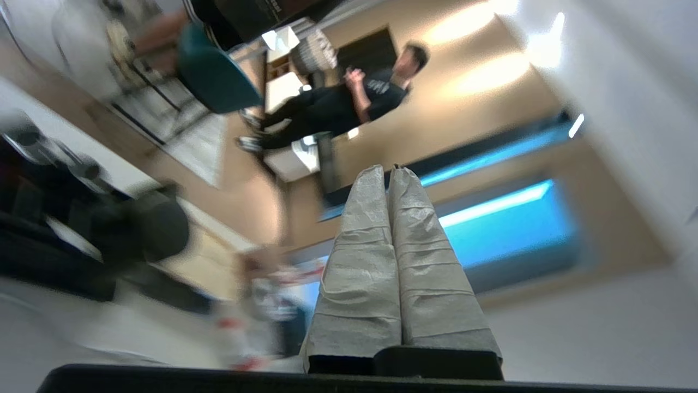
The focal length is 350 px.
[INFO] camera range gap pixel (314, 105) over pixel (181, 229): 2.206 meters
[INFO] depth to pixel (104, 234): 0.602 meters
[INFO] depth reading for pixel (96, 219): 0.608 meters
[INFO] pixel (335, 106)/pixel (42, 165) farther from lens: pixel (335, 106)
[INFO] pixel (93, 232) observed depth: 0.609 meters
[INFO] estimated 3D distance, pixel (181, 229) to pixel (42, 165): 0.254 meters
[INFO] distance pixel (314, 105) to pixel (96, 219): 2.352 meters
